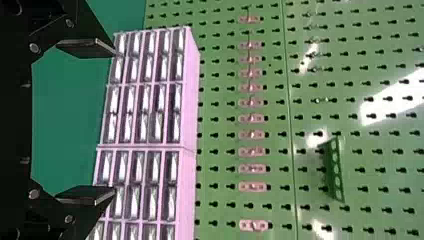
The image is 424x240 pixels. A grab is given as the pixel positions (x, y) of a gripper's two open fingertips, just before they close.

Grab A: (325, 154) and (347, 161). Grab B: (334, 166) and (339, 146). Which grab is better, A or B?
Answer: A

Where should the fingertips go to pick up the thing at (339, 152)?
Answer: [[329, 167], [344, 170]]

